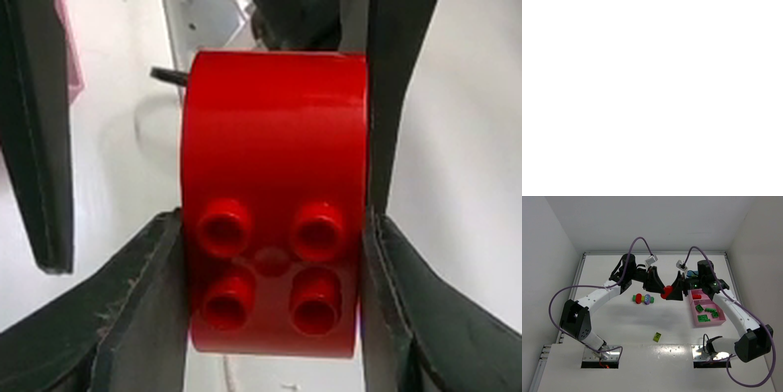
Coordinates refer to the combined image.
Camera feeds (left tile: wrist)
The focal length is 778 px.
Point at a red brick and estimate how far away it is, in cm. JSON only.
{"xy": [273, 205], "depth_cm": 13.5}
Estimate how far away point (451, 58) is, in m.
0.81
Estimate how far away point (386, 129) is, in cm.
16.7
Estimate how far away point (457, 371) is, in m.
0.07
